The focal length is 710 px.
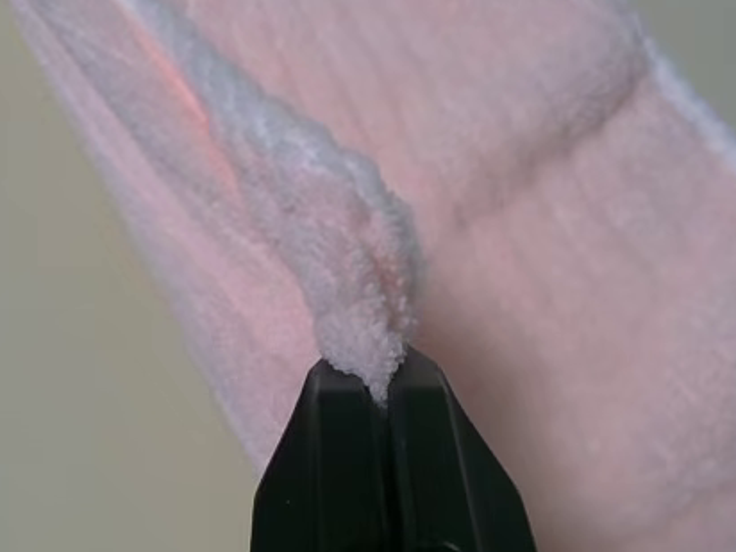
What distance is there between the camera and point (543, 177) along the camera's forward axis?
19.6 centimetres

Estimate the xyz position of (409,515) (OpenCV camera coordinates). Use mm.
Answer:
(5, 30, 86)

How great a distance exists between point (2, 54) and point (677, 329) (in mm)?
247

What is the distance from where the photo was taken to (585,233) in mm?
190

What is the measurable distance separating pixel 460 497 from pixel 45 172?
20.3 centimetres

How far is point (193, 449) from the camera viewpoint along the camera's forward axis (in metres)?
0.198

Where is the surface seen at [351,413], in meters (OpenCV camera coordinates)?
(-0.003, 0.020, 0.102)

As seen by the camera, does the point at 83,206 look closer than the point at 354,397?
No

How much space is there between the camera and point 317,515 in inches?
3.34

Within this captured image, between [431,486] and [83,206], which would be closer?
[431,486]

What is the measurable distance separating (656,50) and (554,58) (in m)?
0.040

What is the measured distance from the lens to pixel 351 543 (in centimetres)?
8.2

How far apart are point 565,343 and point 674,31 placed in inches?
4.81

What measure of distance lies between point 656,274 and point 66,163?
0.620 ft

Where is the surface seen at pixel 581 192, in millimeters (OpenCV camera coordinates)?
(57, -22, 195)

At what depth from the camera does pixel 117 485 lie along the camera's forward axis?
19.5 cm

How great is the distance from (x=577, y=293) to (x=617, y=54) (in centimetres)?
8.5

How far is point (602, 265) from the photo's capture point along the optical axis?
186 mm

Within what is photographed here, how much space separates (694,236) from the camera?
7.40 inches

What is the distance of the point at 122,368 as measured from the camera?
0.685 ft

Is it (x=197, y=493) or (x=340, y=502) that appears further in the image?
(x=197, y=493)
